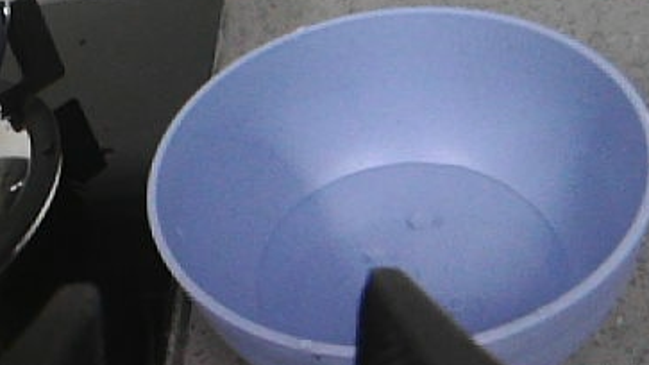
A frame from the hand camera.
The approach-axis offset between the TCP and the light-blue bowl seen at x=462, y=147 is 8 in.
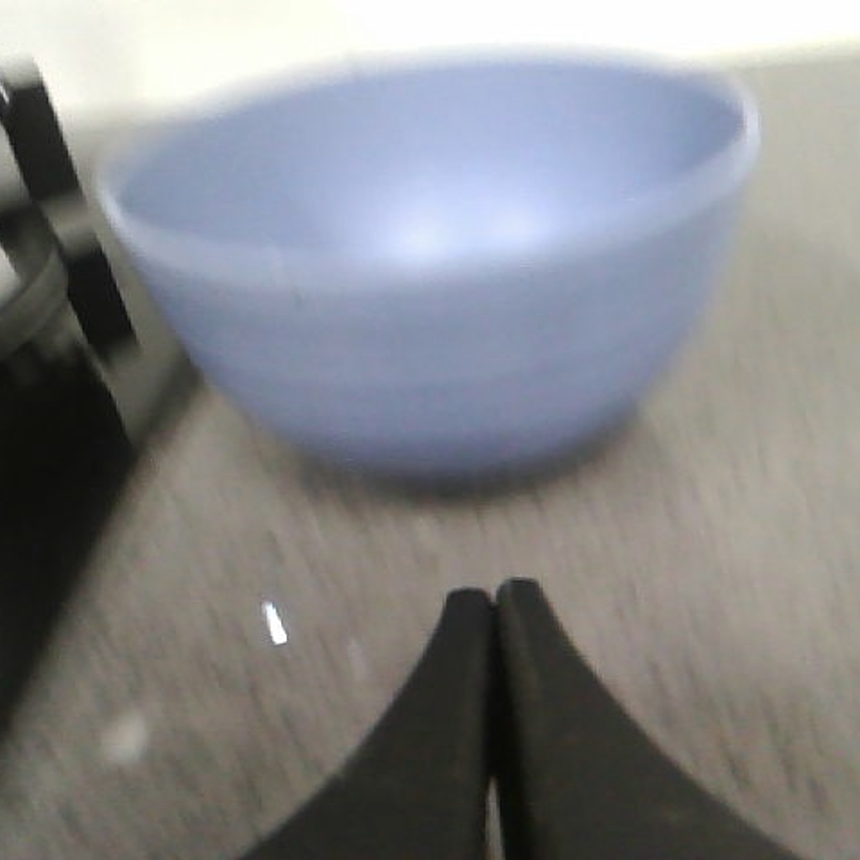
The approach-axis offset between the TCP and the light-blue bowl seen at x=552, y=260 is 2 in.
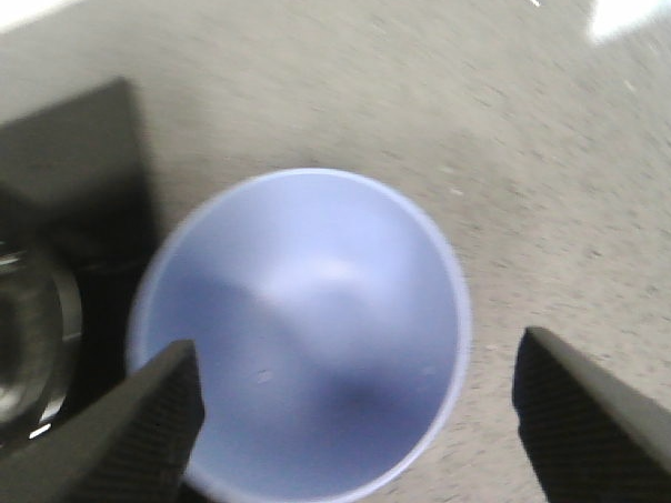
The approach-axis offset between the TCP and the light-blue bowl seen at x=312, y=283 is 7 in.
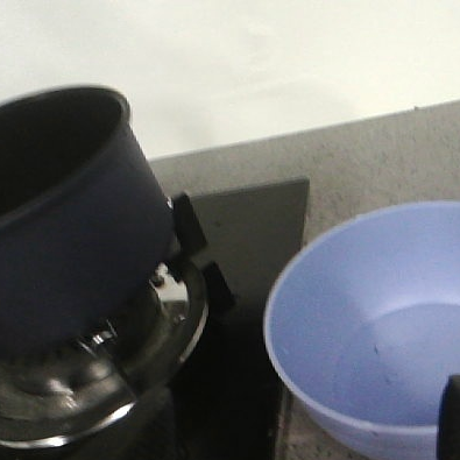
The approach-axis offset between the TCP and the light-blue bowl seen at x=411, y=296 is 8 in.
